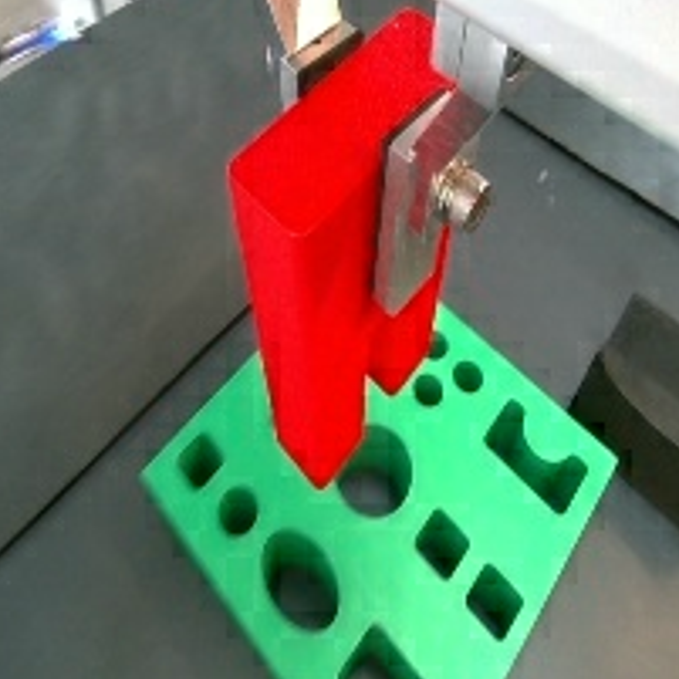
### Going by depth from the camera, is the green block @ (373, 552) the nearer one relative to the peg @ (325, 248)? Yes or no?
No.

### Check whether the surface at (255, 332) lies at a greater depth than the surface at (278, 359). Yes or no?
Yes.

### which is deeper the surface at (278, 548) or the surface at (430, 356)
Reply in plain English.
My answer is the surface at (430, 356).

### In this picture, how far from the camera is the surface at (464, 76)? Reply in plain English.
Estimated at 103 mm.

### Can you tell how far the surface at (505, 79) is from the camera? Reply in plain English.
99 mm or so.

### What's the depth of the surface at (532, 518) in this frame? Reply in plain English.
It's about 342 mm away.

